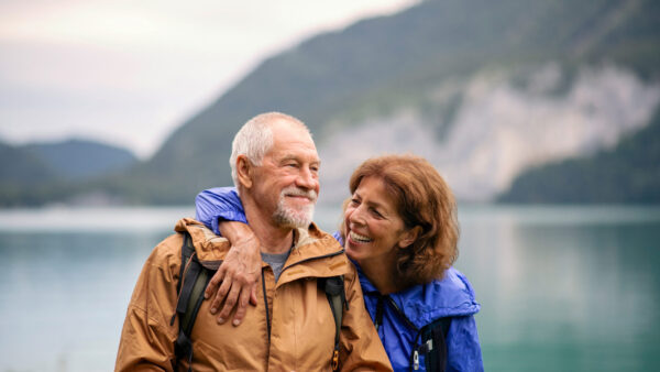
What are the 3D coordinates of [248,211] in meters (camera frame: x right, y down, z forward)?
(-0.47, 0.15, 3.91)

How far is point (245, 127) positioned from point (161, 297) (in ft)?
3.47

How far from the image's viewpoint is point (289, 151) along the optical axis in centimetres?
377

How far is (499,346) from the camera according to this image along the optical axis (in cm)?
1373

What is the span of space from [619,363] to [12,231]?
56871mm

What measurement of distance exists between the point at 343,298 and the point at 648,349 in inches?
453

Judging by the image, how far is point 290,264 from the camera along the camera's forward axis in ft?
11.8

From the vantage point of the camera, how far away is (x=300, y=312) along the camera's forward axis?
3.59 m

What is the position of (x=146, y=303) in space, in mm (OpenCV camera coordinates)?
(-914, 584, 3396)

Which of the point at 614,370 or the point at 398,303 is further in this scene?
the point at 614,370

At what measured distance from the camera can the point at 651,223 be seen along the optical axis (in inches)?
2233

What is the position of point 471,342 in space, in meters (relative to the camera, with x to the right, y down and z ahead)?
(0.82, 0.91, 3.97)

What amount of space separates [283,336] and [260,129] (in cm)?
114

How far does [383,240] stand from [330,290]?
0.65m

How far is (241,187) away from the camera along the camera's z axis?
393 cm

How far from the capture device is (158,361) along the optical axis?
11.0 feet

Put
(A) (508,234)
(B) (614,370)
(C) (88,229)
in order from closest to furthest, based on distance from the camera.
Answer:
(B) (614,370) < (A) (508,234) < (C) (88,229)

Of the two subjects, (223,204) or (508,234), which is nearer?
(223,204)

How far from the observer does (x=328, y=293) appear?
367 centimetres

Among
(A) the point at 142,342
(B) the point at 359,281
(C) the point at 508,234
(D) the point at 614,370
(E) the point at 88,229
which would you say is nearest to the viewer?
(A) the point at 142,342

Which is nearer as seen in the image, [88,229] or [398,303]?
[398,303]

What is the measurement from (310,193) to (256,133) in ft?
1.47

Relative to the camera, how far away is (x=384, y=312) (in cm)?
416
